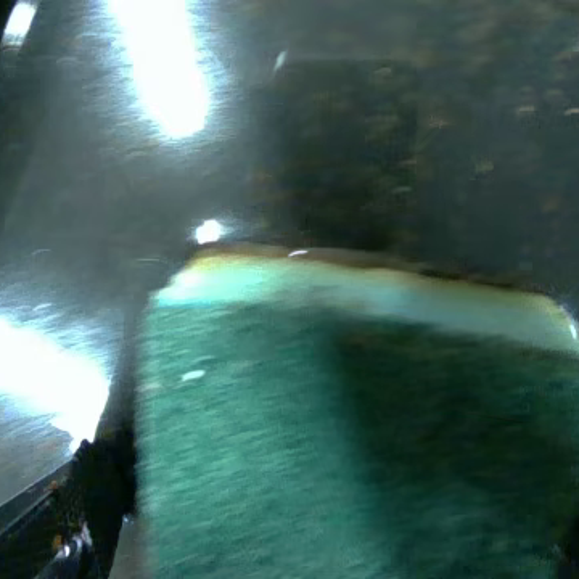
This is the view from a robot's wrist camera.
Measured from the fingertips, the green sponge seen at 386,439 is 0.034 m away.
